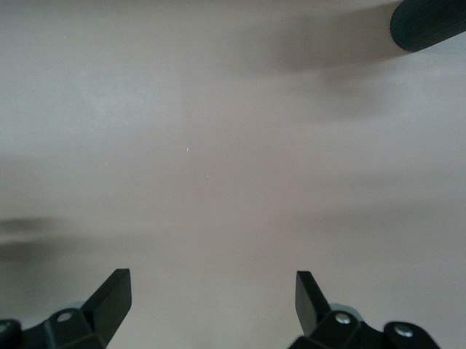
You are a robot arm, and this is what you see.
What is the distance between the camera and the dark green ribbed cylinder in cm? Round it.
44 cm

